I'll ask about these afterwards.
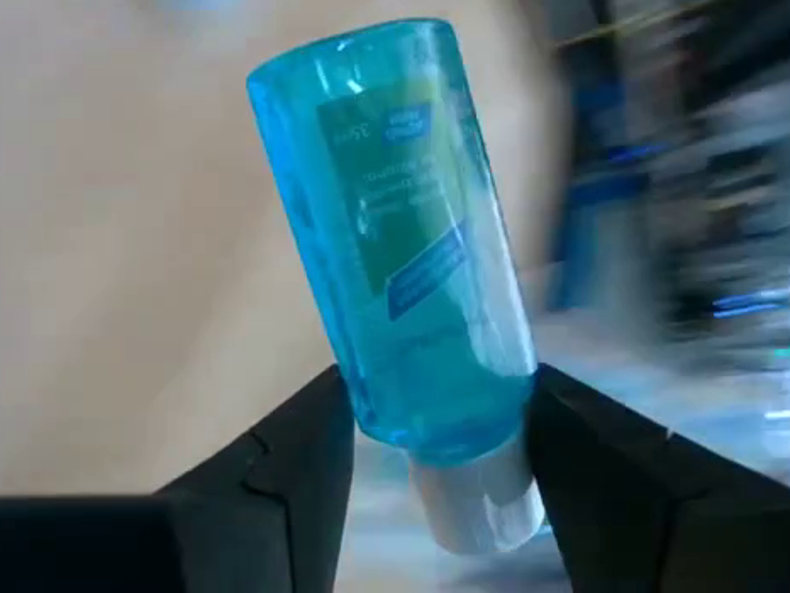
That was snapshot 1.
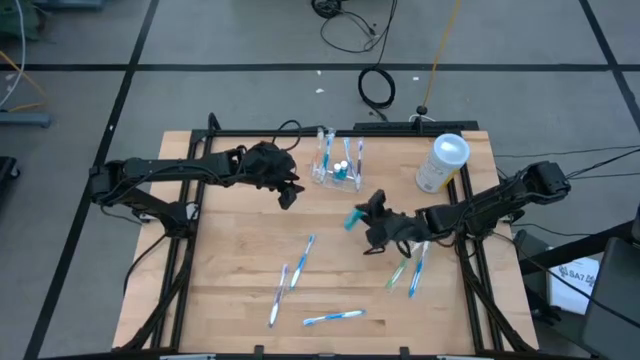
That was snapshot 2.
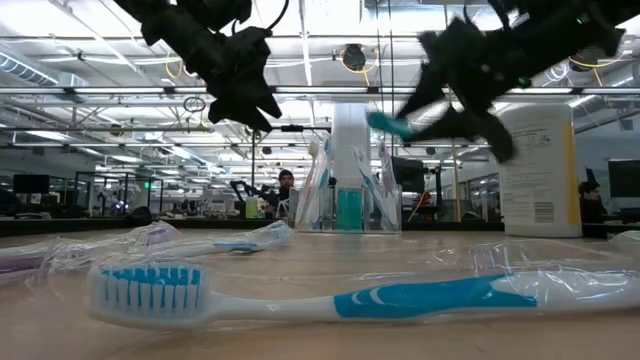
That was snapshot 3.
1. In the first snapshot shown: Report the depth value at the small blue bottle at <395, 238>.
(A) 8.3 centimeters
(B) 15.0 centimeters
A
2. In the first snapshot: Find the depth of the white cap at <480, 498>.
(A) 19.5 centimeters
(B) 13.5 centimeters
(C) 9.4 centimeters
C
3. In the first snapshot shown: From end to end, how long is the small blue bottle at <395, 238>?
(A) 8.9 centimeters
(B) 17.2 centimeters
A
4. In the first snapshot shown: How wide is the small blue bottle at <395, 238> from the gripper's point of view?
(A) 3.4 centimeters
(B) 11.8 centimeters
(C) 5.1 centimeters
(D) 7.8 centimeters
A
